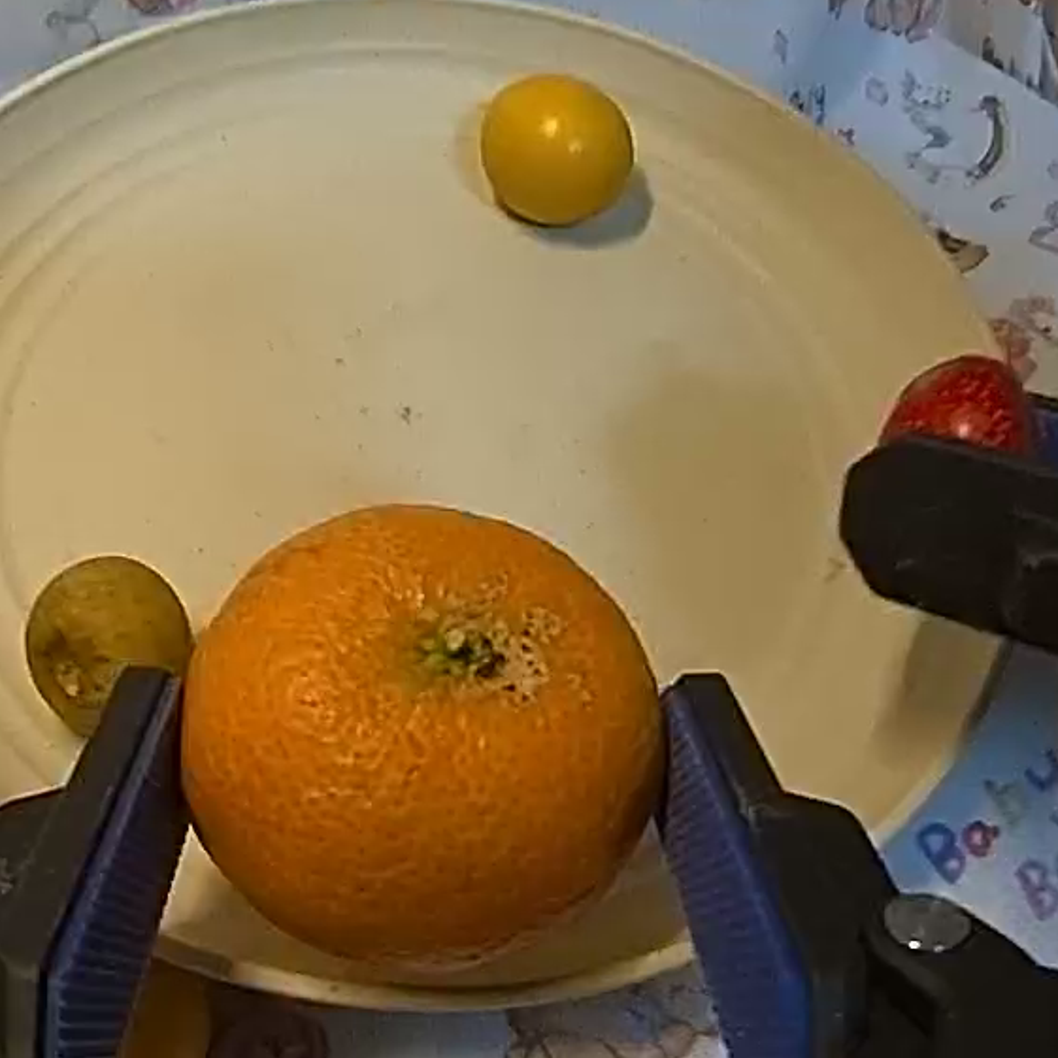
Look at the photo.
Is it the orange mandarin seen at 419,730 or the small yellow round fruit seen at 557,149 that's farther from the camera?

the small yellow round fruit

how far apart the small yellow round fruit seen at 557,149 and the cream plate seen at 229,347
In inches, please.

about 3 inches

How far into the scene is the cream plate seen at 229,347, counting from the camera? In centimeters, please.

about 20 centimeters

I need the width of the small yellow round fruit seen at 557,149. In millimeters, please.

about 30 millimeters

